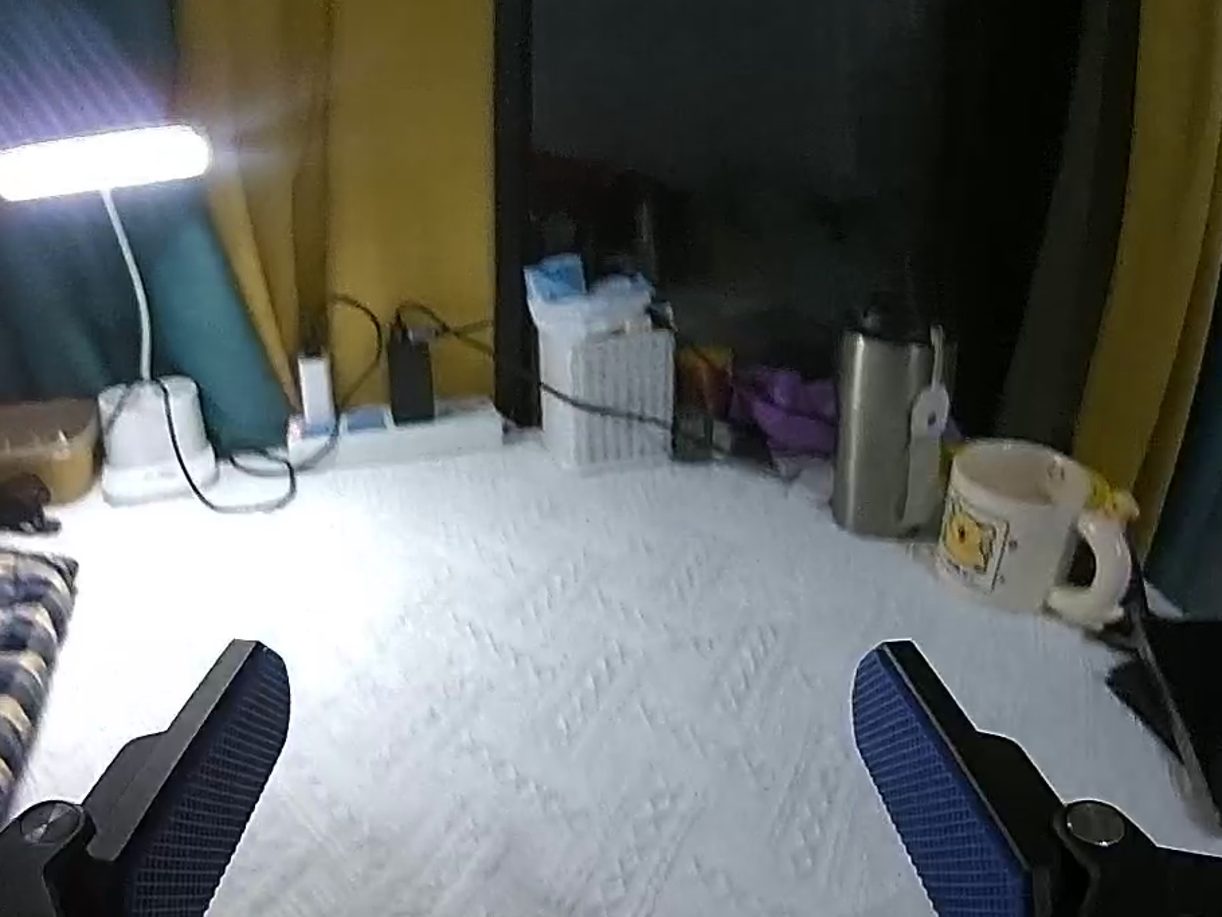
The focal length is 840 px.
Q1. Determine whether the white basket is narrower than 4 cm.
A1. nope

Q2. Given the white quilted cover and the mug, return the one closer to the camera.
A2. white quilted cover

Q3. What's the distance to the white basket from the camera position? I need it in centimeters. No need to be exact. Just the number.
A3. 66

